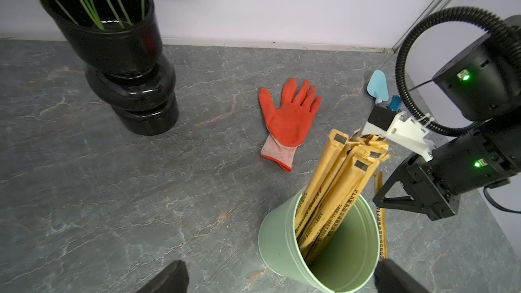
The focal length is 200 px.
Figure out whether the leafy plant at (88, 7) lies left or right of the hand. Left.
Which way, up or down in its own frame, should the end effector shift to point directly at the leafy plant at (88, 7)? Up.
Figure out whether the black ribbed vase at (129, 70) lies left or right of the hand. Left.
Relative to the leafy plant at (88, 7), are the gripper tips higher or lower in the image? Lower.
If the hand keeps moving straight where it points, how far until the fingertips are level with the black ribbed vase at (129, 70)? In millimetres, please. 180 mm.
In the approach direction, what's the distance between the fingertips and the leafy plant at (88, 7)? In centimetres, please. 17.8 cm.
